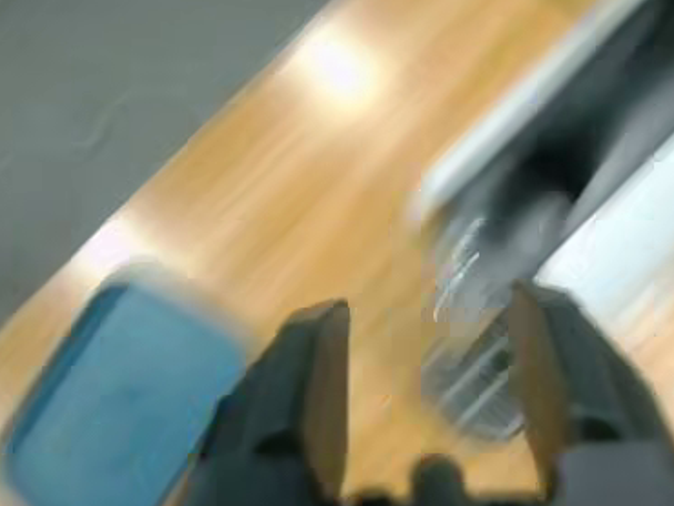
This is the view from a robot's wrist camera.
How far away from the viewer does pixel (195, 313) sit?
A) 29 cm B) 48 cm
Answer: B
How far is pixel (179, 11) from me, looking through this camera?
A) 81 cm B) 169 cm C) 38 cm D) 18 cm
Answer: B
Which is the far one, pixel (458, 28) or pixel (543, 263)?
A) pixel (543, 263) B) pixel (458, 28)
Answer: B
